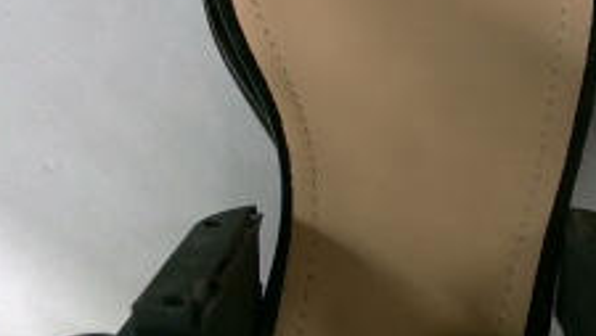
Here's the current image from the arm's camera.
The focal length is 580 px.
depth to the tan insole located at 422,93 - 4.3 inches
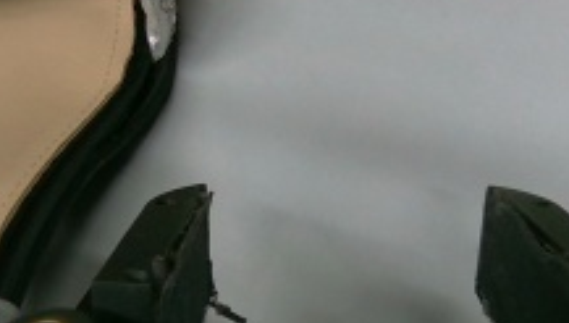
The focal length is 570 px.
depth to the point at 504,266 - 3.5 inches
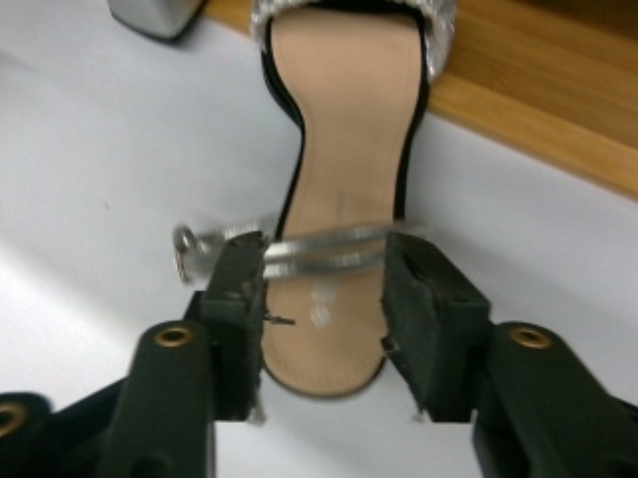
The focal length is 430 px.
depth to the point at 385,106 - 7.9 inches
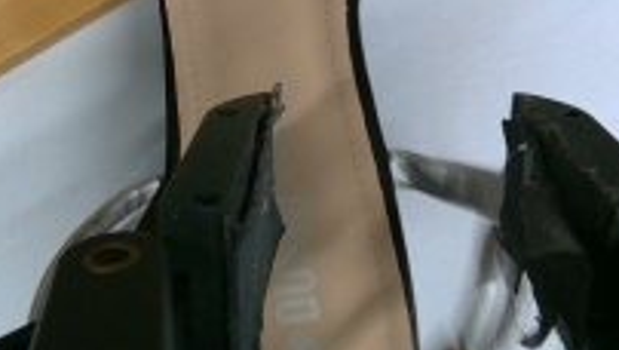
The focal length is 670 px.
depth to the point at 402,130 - 8.0 inches
